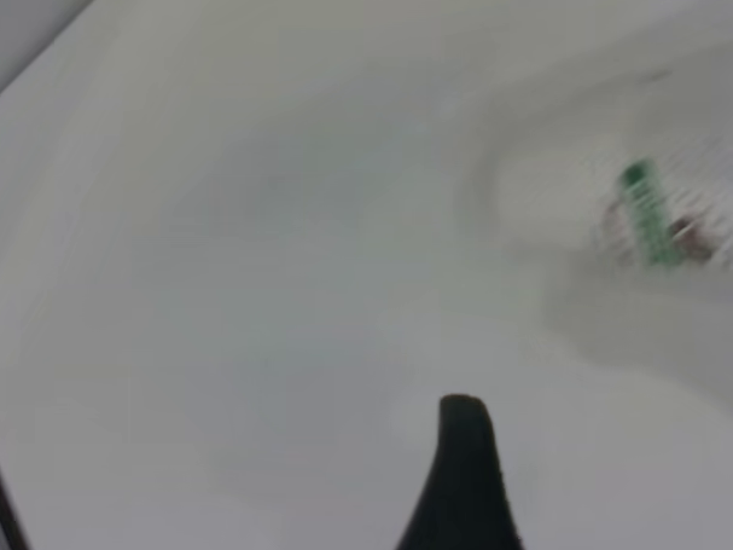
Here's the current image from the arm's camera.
Range to the cup at pixel (653, 215) (cm)? Digits only. Answer: 33.1
Let me know the depth of the point at (600, 30). (Unit: cm) Digits only. Answer: 33.1
Report the depth difference of the point at (132, 349) with respect to the point at (430, 533). (Unit: cm) Digits only. Answer: 40.9
what is distance of the point at (616, 248) to the camera
(Unit: cm) Digits only. Answer: 34.0
State how much farther from the camera the point at (0, 365) is than the point at (460, 225). (Unit: cm) Digits only. Answer: 18.4
How far away from the viewer does the point at (420, 322) sit (cm)? Digits only. Answer: 39.0
